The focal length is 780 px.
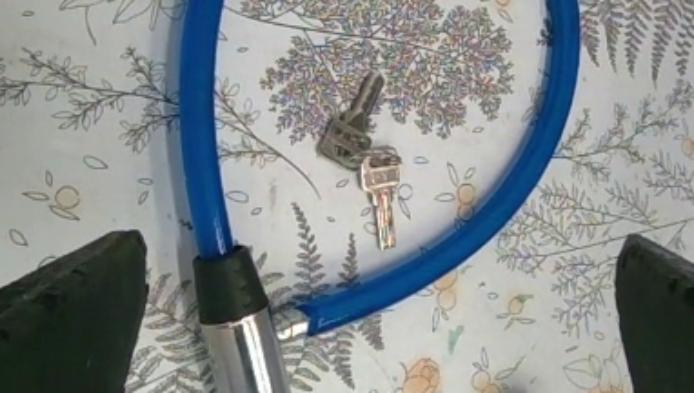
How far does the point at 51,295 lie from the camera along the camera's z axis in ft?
0.37

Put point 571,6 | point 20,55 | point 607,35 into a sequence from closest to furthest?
point 20,55
point 571,6
point 607,35

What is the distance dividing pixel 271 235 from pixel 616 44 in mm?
204

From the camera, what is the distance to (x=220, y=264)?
0.26 metres

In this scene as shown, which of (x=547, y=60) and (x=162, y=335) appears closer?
(x=162, y=335)

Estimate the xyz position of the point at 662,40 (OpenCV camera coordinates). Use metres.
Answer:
(0.165, -0.081, 0.396)

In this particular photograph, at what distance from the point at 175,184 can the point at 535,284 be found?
17.4 centimetres

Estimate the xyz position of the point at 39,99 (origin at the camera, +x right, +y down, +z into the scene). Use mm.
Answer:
(-99, -31, 254)

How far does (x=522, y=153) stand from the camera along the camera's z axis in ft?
1.14

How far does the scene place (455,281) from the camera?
337 mm

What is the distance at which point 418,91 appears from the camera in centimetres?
32.3

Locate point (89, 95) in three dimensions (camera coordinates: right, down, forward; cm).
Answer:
(-8.5, -3.4, 26.1)

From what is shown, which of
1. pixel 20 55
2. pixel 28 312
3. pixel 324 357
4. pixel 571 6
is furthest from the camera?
pixel 571 6

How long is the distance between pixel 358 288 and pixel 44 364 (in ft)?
0.66

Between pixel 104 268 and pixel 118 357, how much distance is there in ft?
0.06

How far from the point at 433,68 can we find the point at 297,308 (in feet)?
0.38

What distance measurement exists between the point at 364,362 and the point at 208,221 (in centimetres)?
9.4

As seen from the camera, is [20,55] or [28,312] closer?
[28,312]

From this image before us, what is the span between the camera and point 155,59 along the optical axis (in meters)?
0.27

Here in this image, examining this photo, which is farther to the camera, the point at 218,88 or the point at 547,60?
the point at 547,60

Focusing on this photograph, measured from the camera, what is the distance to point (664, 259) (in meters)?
0.12

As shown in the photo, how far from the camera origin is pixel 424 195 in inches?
12.88

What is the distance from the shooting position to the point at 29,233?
25.5 centimetres
